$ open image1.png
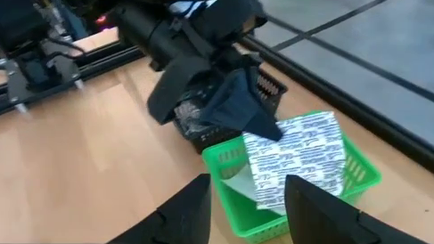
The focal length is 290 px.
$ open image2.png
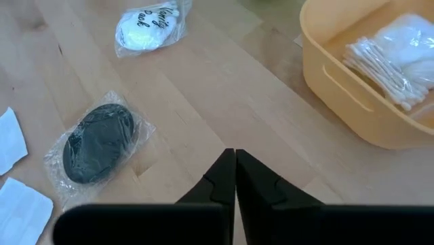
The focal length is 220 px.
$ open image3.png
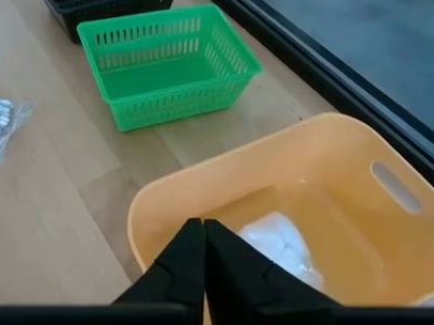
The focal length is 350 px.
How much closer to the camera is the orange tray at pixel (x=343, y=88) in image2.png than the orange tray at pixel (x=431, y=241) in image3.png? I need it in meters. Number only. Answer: 0.076
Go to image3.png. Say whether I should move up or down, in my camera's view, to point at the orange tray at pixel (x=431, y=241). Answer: down
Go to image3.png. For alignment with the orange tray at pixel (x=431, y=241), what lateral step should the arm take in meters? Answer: right by 0.173
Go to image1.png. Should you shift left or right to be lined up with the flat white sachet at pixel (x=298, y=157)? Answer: right
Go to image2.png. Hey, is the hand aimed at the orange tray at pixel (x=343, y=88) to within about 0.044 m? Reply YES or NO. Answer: NO
